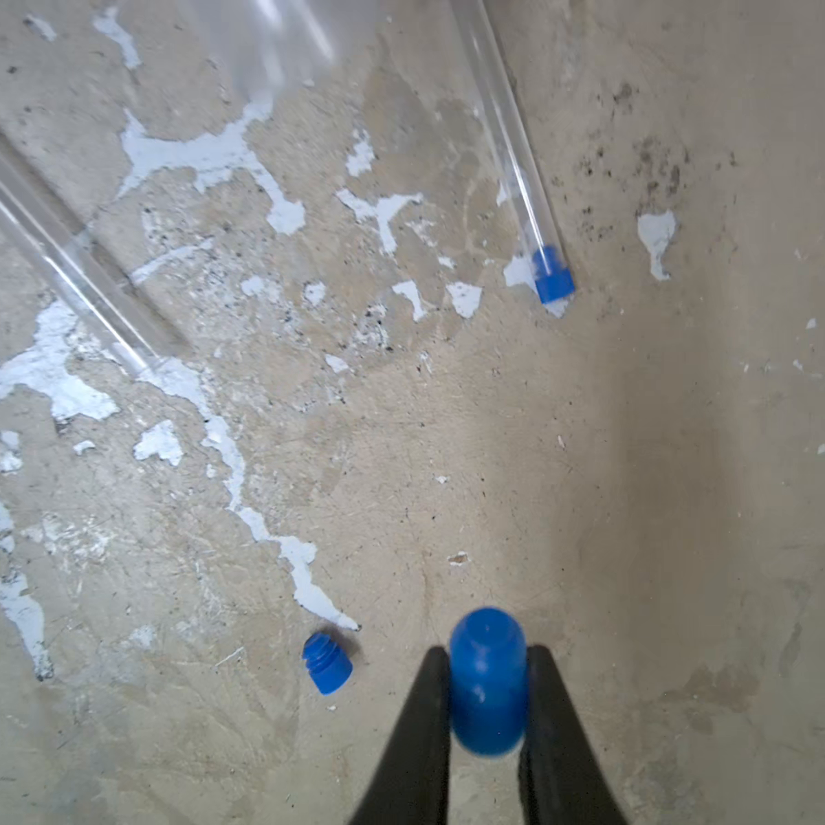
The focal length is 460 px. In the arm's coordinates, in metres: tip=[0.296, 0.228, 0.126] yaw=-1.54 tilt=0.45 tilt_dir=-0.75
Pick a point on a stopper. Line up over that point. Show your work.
Stopper: at (488, 686)
Where the gripper would land: (485, 675)
Gap right in the image ≈ -0.005 m
Gap up in the image ≈ 0.009 m, after correcting for the viewing angle (in raw pixels, the point is below the landing spot)
Image right, in the arm's axes = (cos(yaw), sin(yaw)) = (cos(-1.54), sin(-1.54)) = (0.031, -1.000)
Image up, in the arm's axes = (-sin(yaw), cos(yaw)) = (1.000, 0.031)
Move = gap right * image right + gap up * image up = -0.005 * (0.031, -1.000) + 0.009 * (1.000, 0.031) = (0.009, 0.005) m
New position = tip + move = (0.296, 0.228) + (0.009, 0.005) = (0.305, 0.233) m
Length of the move = sqrt(0.009^2 + 0.005^2) = 0.010 m
Lined up before moving (within 0.02 m)? 0.010 < 0.02, so yes
